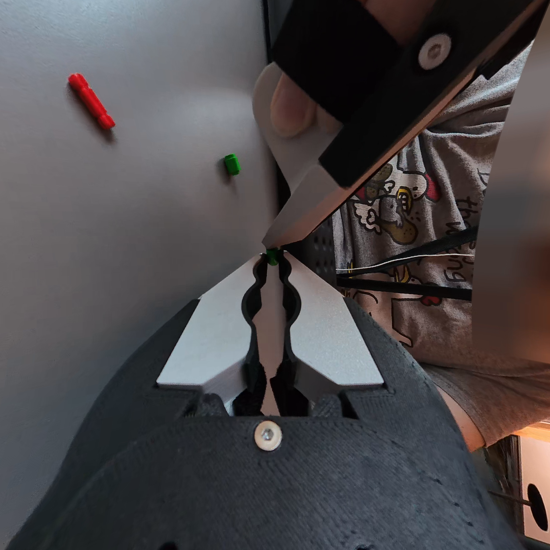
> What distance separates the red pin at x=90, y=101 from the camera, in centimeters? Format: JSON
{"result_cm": 7.7}
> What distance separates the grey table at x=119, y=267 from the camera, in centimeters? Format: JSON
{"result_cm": 8.5}
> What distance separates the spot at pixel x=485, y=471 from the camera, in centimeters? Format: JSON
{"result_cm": 373.9}
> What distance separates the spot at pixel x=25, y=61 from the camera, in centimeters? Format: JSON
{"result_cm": 6.7}
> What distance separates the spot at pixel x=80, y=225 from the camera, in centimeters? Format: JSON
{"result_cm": 7.6}
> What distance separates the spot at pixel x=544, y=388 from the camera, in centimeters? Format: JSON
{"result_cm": 26.9}
